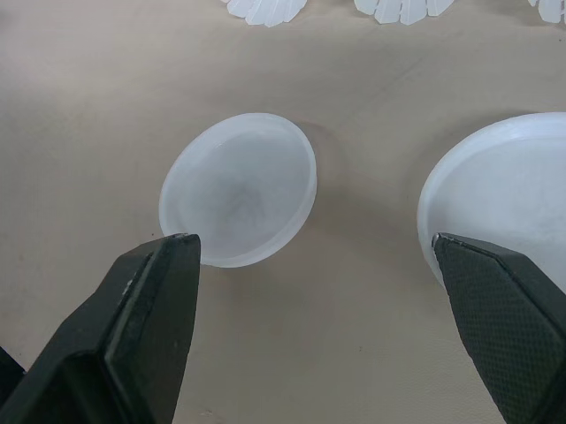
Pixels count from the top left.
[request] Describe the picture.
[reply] Dark gripper fingers reach over a beige surface with two pale, rounded items on it and parts of white, scalloped-edged objects at the top.
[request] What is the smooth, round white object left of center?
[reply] A shallow white dish or lid
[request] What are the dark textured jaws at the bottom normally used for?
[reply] They are used to grip and pick up objects.
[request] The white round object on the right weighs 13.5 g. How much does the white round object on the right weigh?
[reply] 13.5 g
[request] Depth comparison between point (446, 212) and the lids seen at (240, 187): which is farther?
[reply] the lids seen at (240, 187)
